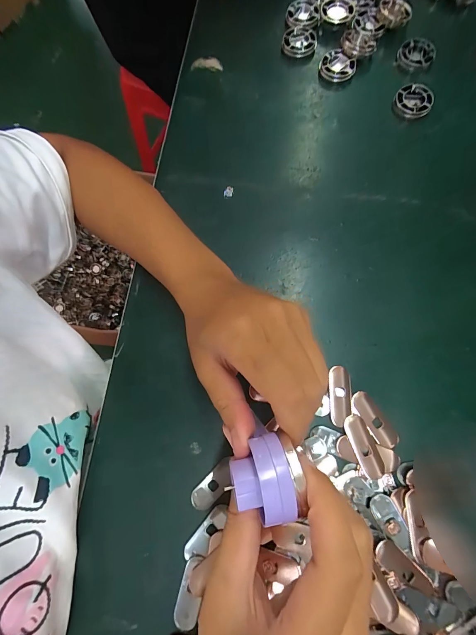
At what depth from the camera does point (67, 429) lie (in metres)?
0.243

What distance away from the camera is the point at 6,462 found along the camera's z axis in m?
0.190

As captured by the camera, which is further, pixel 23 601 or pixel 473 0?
pixel 473 0

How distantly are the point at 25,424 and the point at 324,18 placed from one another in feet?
1.728

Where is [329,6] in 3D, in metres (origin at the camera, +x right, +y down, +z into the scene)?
(0.110, -0.376, 0.365)

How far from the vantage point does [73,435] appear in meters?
0.247

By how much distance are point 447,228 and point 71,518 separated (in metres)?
0.418

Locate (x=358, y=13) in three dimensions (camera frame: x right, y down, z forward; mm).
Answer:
(145, -365, 362)

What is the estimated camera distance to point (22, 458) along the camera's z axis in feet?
0.660

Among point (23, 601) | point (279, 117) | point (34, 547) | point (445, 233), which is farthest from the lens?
point (279, 117)

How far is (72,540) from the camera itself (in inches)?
9.39

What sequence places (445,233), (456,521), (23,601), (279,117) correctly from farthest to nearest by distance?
(279,117) > (445,233) > (456,521) > (23,601)

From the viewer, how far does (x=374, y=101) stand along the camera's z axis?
354 millimetres

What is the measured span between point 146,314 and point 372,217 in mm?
242

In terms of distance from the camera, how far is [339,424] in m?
0.258

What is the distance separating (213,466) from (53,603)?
0.451ft

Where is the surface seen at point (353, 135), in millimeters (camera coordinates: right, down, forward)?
(132, -207, 344)

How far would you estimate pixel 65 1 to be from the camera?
1.240m

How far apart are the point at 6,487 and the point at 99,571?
12.1 centimetres

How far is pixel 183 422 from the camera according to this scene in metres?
0.268

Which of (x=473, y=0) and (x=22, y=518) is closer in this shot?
(x=22, y=518)

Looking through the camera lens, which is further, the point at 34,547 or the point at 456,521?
the point at 456,521

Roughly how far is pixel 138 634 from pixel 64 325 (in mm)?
252
